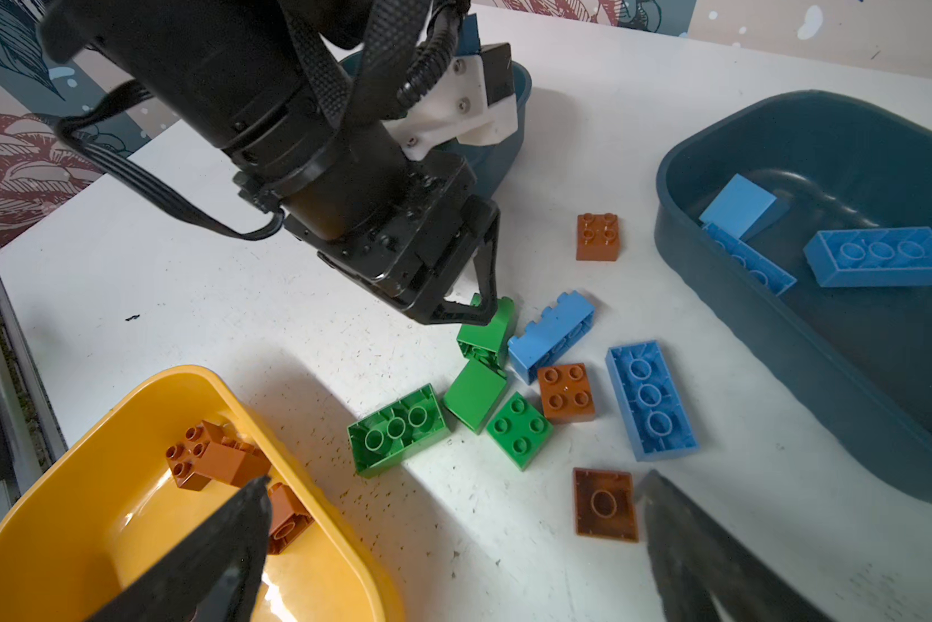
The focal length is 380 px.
<question>Would cropping away the left half of the photo leave the part of the yellow tray @ (105, 513) in it?</question>
<answer>no</answer>
<question>Which side edge, right or left, would the yellow tray @ (105, 513) leave the frame through if it took the shortest horizontal path out?</question>
<answer>left</answer>
